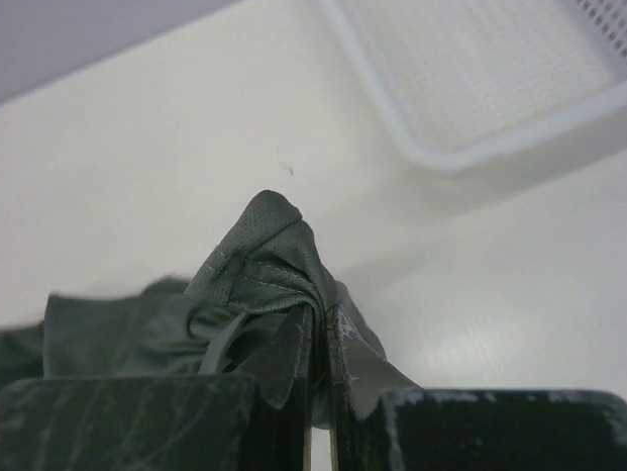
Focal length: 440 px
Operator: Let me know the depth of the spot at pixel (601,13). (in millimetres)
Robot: Around 399mm.
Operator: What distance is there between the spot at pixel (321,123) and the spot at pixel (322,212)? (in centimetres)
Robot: approx 10.1cm
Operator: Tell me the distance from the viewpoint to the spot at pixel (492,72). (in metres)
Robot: Estimated at 0.432m.
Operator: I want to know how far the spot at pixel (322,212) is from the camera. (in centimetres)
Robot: I'd say 42.9cm.
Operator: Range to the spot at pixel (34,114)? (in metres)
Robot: 0.565m or so.
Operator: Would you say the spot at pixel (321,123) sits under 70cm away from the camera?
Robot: yep
